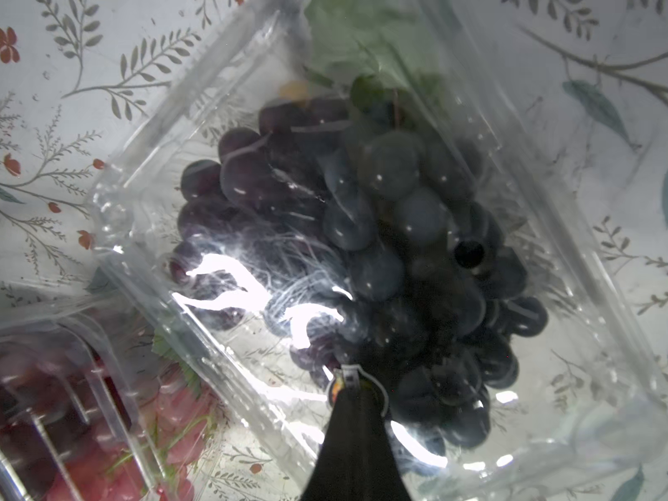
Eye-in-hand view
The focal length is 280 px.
(1) What distance lies between the small round sticker at pixel (335, 388) and the tips of the gripper? Reply in plain English.
Solution: The distance from the fingertips to the small round sticker at pixel (335, 388) is 1.1 cm.
